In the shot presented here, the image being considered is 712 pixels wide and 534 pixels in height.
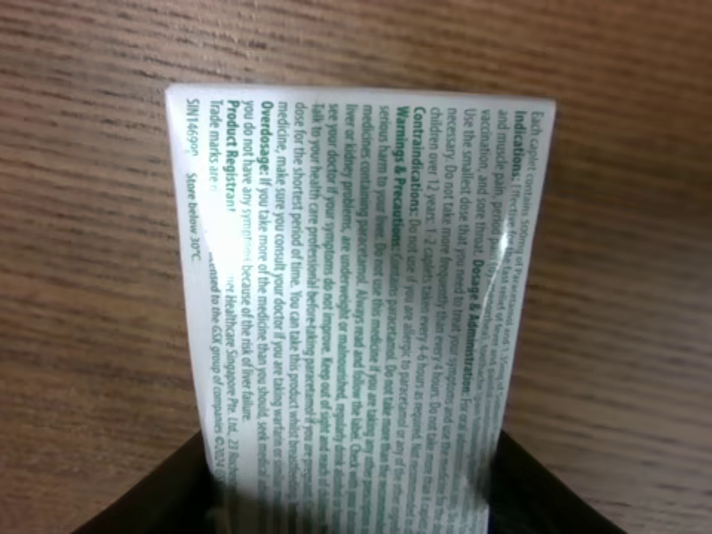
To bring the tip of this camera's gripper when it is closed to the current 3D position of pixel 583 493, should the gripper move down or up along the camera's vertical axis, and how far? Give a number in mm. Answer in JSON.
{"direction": "down", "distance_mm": 18}

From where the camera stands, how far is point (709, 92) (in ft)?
0.286

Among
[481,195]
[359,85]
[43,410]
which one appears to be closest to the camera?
[481,195]

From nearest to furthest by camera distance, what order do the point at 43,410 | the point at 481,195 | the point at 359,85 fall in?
the point at 481,195
the point at 359,85
the point at 43,410

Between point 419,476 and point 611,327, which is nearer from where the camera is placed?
point 419,476

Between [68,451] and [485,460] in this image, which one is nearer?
[485,460]

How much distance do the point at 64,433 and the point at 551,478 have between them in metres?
0.106

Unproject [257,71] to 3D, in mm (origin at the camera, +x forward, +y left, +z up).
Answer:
(91, 19, 37)

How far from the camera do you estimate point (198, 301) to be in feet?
0.221

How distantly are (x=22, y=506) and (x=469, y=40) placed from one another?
14.7 cm

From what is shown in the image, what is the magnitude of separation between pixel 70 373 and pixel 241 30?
0.272 feet

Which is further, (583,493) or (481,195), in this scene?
(583,493)

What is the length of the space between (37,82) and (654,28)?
4.61 inches

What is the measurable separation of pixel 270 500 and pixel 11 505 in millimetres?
86

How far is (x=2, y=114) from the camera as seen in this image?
97mm

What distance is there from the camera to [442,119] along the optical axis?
0.219 feet

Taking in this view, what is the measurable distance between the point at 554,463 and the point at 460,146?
7.9 cm

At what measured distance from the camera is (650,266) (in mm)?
97

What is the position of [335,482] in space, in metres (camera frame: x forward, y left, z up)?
(0.075, 0.003, -0.034)

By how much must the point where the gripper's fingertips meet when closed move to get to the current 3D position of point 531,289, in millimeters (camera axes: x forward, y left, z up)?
(4, -37, 29)

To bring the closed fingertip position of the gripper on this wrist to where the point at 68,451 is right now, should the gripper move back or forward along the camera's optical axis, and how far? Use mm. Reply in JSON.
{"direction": "forward", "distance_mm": 18}

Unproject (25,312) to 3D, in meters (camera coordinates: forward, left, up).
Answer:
(0.106, 0.073, -0.010)

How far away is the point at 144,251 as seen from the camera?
0.102 meters

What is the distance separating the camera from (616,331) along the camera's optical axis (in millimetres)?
101

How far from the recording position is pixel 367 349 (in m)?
0.071

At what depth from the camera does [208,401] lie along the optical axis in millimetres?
71

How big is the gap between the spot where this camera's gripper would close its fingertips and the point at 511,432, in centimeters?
3.7
